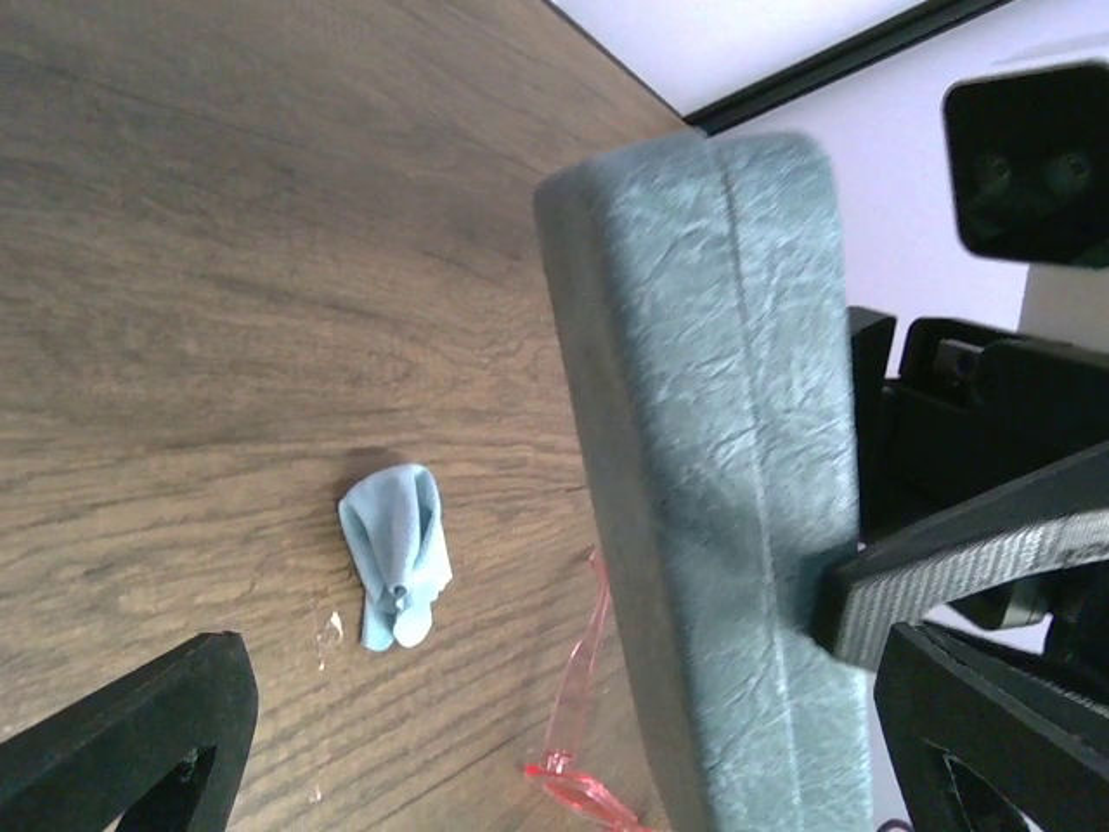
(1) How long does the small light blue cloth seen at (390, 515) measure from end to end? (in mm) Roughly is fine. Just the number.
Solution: 82
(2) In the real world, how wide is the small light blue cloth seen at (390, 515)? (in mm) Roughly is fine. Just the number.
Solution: 41
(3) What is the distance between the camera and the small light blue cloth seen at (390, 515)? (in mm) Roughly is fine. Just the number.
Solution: 290
